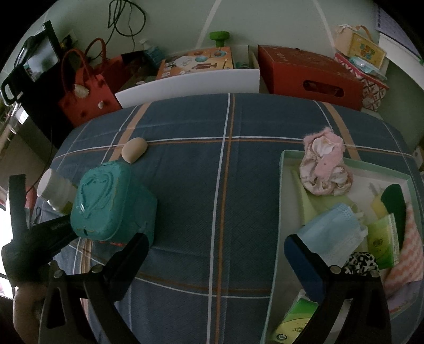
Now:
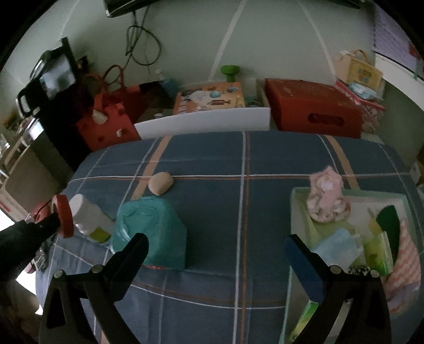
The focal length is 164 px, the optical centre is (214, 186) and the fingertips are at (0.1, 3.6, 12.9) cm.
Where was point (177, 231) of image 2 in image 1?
[143, 201]
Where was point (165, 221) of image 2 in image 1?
[119, 188]
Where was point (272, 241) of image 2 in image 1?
[255, 214]
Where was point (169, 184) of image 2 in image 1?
[142, 150]
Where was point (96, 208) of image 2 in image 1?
[67, 182]
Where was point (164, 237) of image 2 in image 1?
[116, 207]
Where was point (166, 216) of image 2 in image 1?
[121, 182]
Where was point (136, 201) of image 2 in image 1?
[97, 167]
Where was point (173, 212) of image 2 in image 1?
[134, 178]
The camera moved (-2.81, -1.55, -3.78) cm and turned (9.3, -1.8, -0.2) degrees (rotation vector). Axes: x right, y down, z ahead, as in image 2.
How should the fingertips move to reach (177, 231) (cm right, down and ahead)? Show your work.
In image 1: (143, 201)
Lens distortion: too large to triangulate
Depth by eye ≈ 19.8 cm
Right of the camera ≈ -4.7 cm
Down from the camera ≈ 5.6 cm
From the fingertips = (right, down, depth) − fingertips = (-4.7, 5.6, 19.8) − (0.1, 3.6, 12.9) = (-4.8, 2.0, 6.9) cm
Is that point where the fingertips would close? no
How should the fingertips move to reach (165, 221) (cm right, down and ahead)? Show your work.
In image 1: (119, 188)
Lens distortion: too large to triangulate
Depth by eye ≈ 16.9 cm
Right of the camera ≈ -5.4 cm
Down from the camera ≈ 3.8 cm
From the fingertips = (right, down, depth) − fingertips = (-5.4, 3.8, 16.9) − (0.1, 3.6, 12.9) = (-5.5, 0.2, 4.0) cm
Is that point where the fingertips would close? no
